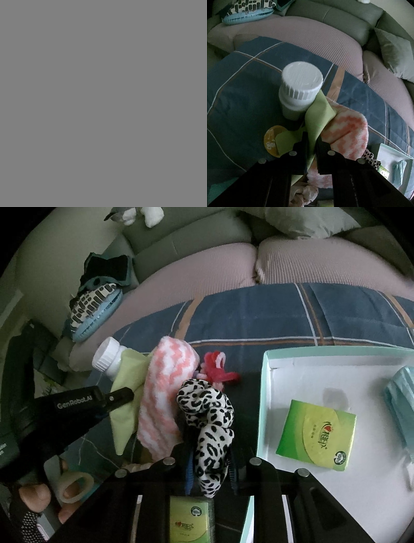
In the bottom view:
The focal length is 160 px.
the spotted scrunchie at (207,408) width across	1.1 inches
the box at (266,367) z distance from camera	5.5 inches
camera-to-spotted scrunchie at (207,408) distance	4.6 inches
